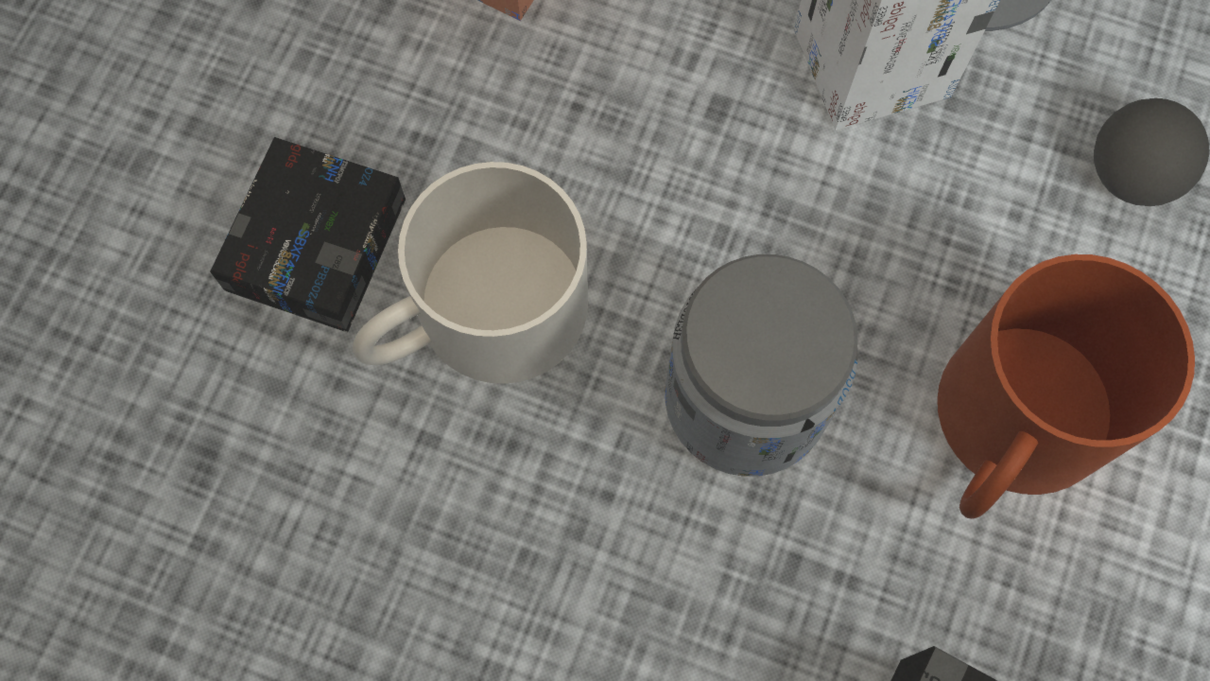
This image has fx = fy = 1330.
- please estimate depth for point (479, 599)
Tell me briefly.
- Measured from the camera, point (479, 599) is 65.6 centimeters away.
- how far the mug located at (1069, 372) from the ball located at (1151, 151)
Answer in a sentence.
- The estimated distance from the ball located at (1151, 151) to the mug located at (1069, 372) is 11.9 centimeters.
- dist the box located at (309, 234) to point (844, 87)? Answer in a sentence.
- The direct distance between the box located at (309, 234) and point (844, 87) works out to 29.1 centimeters.
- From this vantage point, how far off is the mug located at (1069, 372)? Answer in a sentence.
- From where the picture was taken, the mug located at (1069, 372) is about 69.0 centimeters away.
